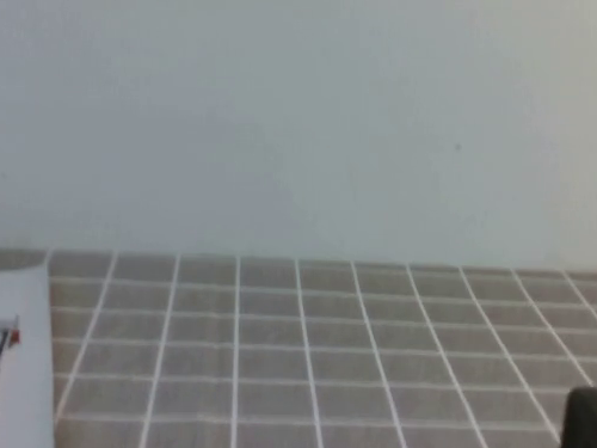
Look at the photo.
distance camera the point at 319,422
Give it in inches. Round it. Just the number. 16
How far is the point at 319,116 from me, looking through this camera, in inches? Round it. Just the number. 22
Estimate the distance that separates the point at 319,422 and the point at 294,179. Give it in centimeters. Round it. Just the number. 22
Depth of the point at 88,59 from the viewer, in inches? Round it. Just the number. 21
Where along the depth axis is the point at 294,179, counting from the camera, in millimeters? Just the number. 578
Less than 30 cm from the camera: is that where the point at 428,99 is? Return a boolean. False
